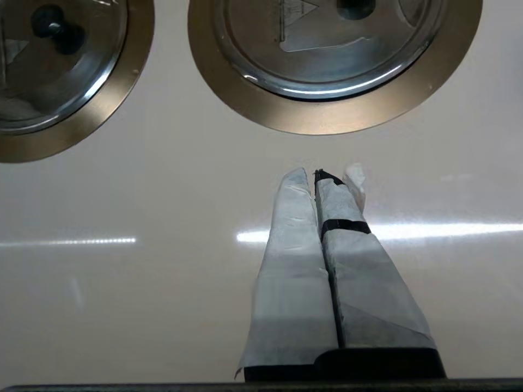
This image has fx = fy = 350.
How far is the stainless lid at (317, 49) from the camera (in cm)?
33.6
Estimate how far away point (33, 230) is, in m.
0.348
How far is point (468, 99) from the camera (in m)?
0.305
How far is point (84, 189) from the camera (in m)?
0.348
